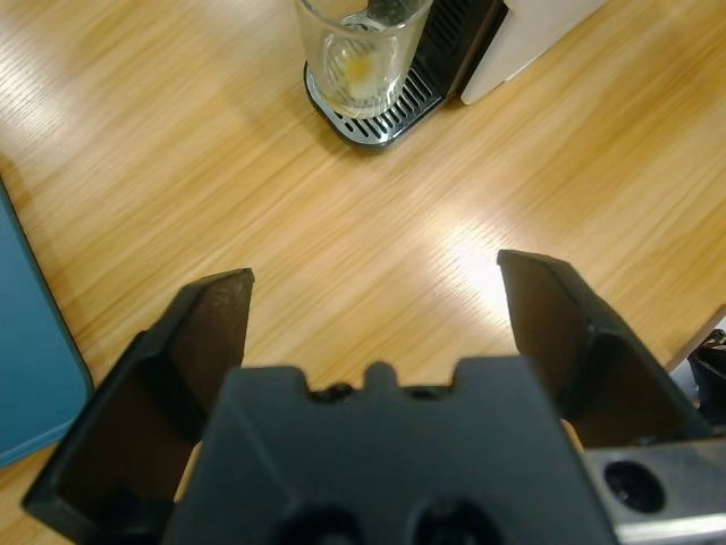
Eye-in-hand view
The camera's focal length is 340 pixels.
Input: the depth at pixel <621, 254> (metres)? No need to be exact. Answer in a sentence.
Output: The estimated depth of pixel <621, 254> from the camera is 0.28 metres.
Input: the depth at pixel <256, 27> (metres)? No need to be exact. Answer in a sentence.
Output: The estimated depth of pixel <256, 27> from the camera is 0.25 metres.
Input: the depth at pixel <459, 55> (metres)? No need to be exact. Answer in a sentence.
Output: The estimated depth of pixel <459, 55> from the camera is 0.20 metres.
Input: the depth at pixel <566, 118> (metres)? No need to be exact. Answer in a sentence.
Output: The estimated depth of pixel <566, 118> from the camera is 0.27 metres.
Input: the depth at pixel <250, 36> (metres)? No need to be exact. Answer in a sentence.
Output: The estimated depth of pixel <250, 36> from the camera is 0.25 metres.
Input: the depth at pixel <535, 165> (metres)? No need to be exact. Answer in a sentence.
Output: The estimated depth of pixel <535, 165> from the camera is 0.27 metres.
